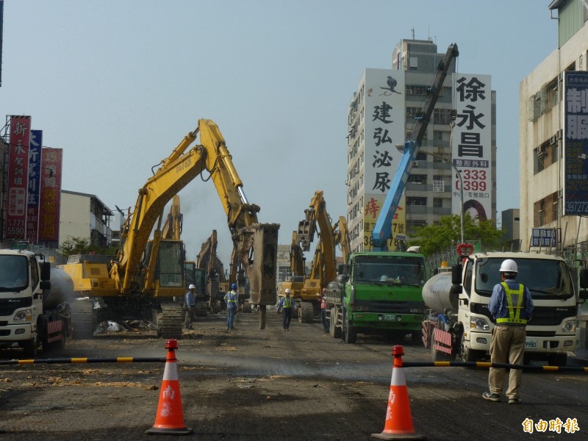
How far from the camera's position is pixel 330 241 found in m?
48.5

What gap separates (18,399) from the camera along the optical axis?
42.3 ft

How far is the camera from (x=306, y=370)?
18.2 meters

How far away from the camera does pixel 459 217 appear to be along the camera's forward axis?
73.4 meters

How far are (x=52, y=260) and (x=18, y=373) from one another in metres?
13.7

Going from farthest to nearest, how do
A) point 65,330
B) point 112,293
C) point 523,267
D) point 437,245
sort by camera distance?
1. point 437,245
2. point 112,293
3. point 65,330
4. point 523,267

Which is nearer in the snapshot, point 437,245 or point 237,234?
point 237,234

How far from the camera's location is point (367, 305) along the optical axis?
27.8 meters

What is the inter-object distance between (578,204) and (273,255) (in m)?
13.9

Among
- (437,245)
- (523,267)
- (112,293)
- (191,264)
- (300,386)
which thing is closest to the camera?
(300,386)

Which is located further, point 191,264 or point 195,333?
point 191,264

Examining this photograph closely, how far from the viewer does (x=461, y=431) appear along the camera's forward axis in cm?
1007

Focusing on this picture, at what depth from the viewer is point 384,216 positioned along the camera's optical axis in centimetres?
4159

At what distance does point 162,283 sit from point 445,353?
584 inches

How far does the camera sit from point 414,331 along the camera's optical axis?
1141 inches

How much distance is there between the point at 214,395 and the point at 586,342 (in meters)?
15.5

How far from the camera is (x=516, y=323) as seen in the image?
1287cm

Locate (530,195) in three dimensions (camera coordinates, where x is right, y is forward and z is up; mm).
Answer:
(13590, 53438, 1458)

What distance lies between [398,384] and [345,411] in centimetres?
233

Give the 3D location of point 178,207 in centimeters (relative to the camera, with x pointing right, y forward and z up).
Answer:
(-568, 4562, 63)

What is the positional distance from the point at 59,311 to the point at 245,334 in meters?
10.8

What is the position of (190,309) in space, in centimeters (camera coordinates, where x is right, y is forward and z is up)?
(-419, 3772, -363)

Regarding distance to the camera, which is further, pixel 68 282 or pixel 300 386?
pixel 68 282
